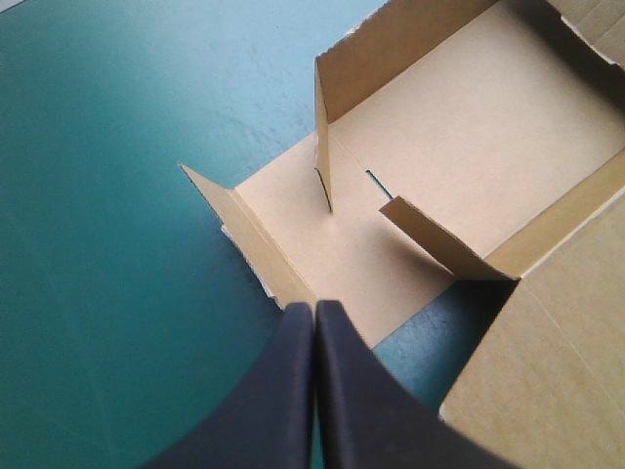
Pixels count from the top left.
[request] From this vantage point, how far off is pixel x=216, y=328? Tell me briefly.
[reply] 34.6 centimeters.
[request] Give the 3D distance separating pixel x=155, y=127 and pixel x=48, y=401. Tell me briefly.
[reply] About 21.5 centimeters, straight-line.
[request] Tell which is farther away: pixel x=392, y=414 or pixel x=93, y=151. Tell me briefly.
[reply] It's pixel x=93, y=151.
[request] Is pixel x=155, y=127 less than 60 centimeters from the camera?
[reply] yep
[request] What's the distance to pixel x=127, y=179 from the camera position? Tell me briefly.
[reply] Roughly 38.3 centimeters from the viewpoint.
